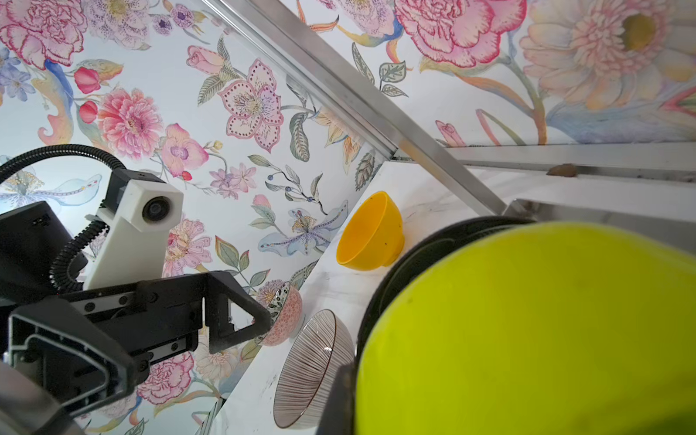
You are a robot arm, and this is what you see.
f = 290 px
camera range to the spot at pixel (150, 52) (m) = 0.607
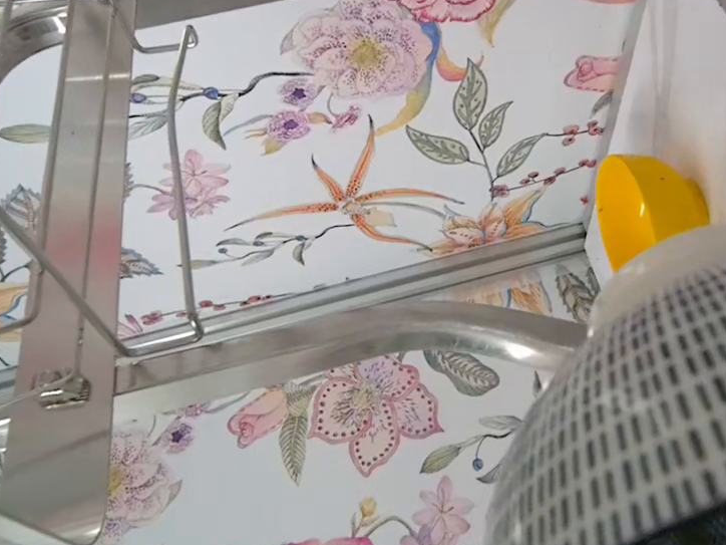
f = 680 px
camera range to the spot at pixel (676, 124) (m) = 0.483
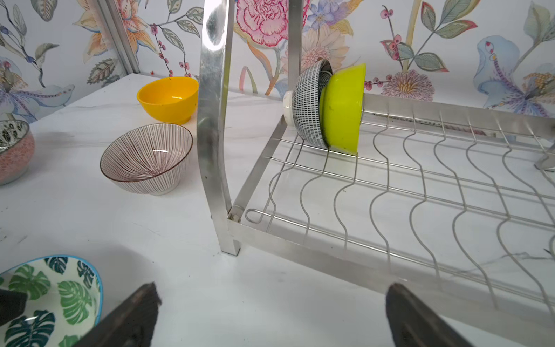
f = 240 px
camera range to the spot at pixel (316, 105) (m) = 0.277
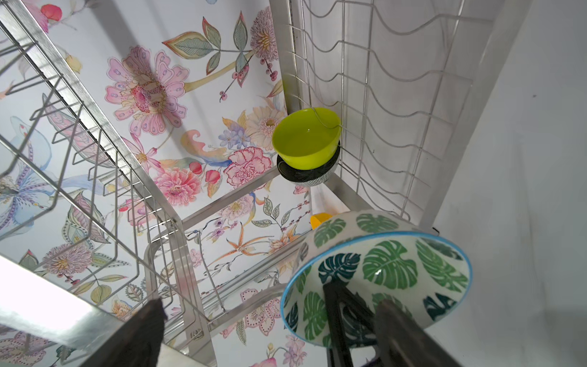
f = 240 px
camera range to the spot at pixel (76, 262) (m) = 0.516
